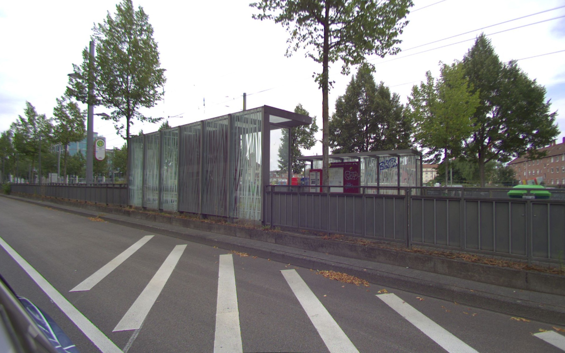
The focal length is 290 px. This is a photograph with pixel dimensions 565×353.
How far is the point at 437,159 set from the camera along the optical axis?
25.4 metres

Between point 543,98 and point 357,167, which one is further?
point 543,98

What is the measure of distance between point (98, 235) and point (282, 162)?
2897cm

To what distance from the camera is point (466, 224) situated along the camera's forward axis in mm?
4000

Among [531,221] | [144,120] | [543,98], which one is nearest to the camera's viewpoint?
[531,221]

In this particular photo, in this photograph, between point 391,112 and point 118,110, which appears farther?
point 391,112

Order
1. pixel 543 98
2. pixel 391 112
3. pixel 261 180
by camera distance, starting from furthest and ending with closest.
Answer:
1. pixel 391 112
2. pixel 543 98
3. pixel 261 180

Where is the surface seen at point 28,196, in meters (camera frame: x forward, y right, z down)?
(23.78, -20.17, 1.63)

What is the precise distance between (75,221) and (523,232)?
1310cm

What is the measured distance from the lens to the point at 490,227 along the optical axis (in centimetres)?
380

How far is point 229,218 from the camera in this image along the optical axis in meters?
7.28

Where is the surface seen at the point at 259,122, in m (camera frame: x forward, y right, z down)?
(8.09, -0.52, -1.42)

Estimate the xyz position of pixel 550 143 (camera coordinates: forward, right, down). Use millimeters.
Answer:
(20083, 18654, -2143)

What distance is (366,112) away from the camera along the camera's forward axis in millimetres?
27802

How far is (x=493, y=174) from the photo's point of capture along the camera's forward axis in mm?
70778

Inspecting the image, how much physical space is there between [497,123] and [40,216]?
28.1 metres

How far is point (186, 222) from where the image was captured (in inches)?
327

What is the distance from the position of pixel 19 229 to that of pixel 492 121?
2667 centimetres

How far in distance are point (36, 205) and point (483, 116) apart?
30.2 meters

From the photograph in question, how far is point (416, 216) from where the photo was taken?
4.38 m

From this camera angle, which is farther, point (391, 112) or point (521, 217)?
point (391, 112)

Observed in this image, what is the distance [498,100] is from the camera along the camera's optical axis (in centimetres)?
2251

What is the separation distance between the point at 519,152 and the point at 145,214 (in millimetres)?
26142
